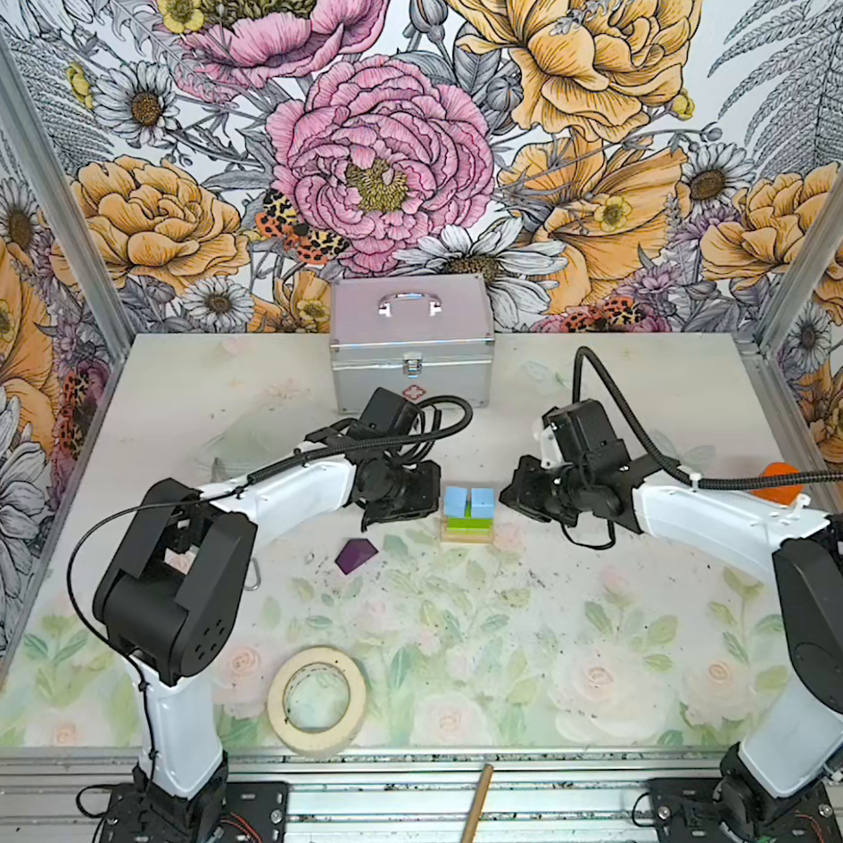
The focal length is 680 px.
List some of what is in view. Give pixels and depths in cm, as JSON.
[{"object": "masking tape roll", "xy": [303, 740], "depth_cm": 78.3}, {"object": "purple wood block", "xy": [358, 550], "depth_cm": 95.1}]
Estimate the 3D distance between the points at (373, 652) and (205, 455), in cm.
41.0
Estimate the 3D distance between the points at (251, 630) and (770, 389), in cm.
95.1
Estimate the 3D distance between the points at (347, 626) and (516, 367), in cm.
54.2
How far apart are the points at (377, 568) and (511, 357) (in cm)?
45.0
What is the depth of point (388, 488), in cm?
80.0
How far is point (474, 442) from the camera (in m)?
1.090
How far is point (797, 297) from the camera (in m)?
1.180
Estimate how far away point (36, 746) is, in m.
0.802
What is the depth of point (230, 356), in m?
1.189
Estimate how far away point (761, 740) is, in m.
0.637
